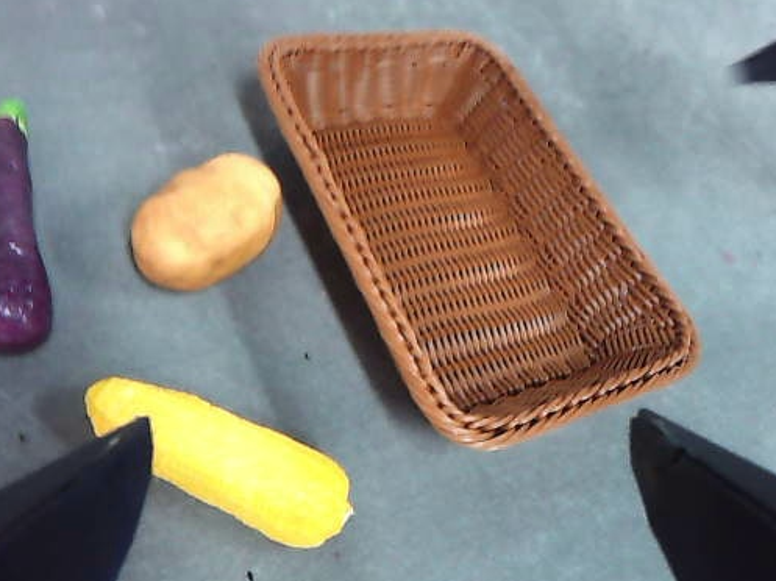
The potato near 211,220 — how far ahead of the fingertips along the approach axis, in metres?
Moving straight along its axis, the tool tip reaches the level of the potato near 211,220 after 0.251 m.
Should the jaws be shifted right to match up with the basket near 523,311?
yes
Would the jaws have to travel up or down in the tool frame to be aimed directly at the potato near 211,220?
To aim directly at the potato near 211,220, the end effector must shift, in its own frame, down.
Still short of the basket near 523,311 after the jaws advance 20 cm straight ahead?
yes
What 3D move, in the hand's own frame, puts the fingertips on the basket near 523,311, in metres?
Using the gripper's own axes, the move from the fingertips to the basket near 523,311 is 0.087 m to the right, 0.105 m down and 0.325 m forward.
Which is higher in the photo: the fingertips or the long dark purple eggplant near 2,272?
In the photo, the long dark purple eggplant near 2,272 appears higher than the fingertips.
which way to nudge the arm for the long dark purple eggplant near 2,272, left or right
The lateral correction needed for the long dark purple eggplant near 2,272 is to the left.
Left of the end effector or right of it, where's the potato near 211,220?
With the gripper as reference, the potato near 211,220 sits to the left.
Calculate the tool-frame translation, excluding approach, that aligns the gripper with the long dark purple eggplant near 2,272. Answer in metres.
Aligning the claw with the long dark purple eggplant near 2,272 in the gripper's own frame takes 0.187 m to the left and 0.038 m down.
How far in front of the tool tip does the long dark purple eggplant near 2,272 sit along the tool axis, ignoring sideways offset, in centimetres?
The long dark purple eggplant near 2,272 lies ahead of the gripper tips, along the gripper axis, by 20.7 cm.
